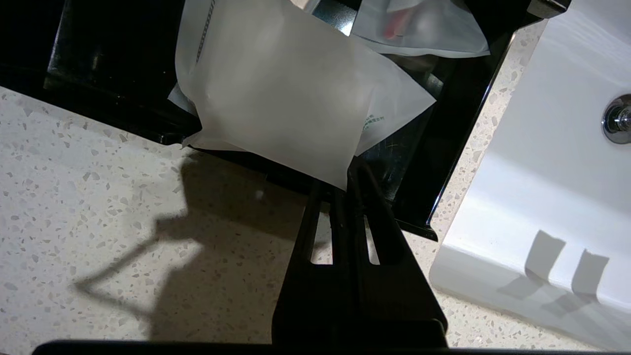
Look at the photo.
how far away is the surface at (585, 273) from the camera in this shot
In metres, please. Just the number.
0.392
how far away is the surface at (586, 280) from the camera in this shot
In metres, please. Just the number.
0.393
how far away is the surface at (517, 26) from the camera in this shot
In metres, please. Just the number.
0.141
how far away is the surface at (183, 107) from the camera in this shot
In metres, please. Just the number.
0.165
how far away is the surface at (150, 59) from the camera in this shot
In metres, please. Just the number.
0.165
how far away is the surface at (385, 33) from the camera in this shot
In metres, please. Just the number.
0.165
